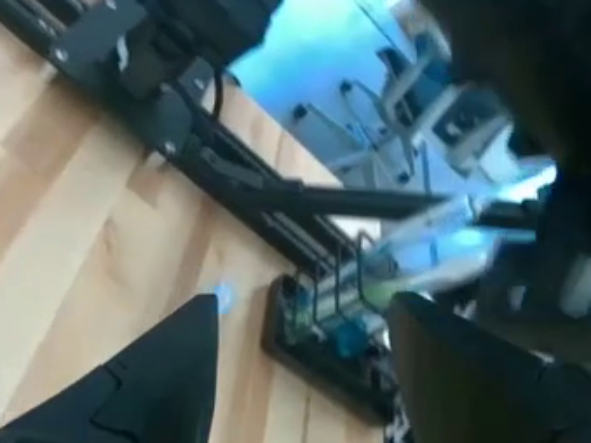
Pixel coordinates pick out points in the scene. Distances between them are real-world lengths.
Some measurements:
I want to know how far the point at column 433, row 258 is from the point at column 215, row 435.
19.1 cm.
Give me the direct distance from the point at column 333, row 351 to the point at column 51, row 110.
30.0 cm.
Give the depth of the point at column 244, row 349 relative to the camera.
44.4 cm.
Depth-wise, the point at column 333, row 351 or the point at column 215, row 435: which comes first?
The point at column 215, row 435.
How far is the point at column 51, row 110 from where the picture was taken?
40.9 cm.
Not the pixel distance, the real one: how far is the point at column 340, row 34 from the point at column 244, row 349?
307.8 cm.
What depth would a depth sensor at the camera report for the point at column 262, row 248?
52.7 cm.
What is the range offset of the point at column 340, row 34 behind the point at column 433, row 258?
287.7 cm.
